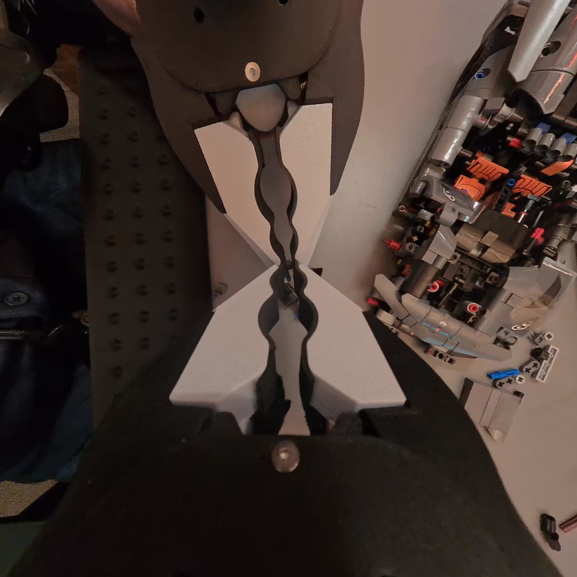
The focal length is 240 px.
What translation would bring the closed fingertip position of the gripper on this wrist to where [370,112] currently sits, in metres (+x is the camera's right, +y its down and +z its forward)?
(0.074, -0.146, 0.069)

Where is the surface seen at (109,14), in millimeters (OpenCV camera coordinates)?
(-113, -173, 153)

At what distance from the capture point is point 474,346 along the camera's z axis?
176mm

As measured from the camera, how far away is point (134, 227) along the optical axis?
20.0 cm

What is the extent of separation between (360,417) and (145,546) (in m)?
0.048

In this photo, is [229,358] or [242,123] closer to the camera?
[229,358]

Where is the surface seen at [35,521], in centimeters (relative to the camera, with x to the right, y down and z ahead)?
(-30.1, 27.8, 28.9)

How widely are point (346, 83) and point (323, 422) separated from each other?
229mm

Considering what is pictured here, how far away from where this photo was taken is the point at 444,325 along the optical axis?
0.562 ft

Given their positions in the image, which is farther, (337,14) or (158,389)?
(337,14)

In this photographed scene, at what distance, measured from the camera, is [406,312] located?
18.1 cm

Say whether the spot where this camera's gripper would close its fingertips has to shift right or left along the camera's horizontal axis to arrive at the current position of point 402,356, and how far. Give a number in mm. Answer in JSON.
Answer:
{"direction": "right", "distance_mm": 36}

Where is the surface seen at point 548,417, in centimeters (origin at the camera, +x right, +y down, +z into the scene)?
(22.3, 11.1, 20.7)

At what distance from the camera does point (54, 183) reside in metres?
0.306

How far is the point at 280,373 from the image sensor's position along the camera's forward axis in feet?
0.700

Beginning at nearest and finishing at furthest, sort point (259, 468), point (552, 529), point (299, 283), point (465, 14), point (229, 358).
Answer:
point (259, 468) → point (229, 358) → point (299, 283) → point (552, 529) → point (465, 14)

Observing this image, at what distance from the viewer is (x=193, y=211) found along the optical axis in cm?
20.7

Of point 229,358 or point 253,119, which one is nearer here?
point 229,358

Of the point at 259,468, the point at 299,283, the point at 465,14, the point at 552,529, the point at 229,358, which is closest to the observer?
the point at 259,468

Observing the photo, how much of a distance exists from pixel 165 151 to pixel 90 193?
0.072 meters

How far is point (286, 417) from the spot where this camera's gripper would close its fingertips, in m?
0.140

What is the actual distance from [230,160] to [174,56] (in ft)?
0.131

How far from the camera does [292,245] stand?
6.10 inches

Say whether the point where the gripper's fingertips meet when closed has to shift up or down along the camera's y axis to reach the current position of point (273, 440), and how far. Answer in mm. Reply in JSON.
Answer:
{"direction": "down", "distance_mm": 47}

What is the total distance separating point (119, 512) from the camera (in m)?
0.042

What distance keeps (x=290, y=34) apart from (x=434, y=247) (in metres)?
0.142

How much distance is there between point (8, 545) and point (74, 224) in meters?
0.392
